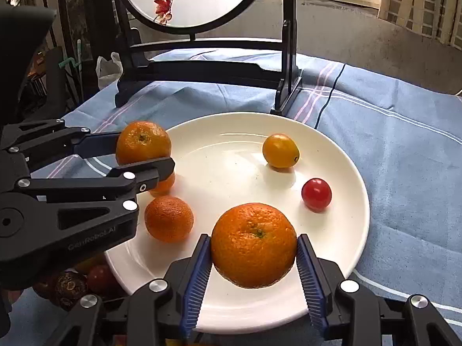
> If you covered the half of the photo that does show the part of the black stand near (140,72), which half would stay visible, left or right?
right
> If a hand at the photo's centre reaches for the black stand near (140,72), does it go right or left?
left
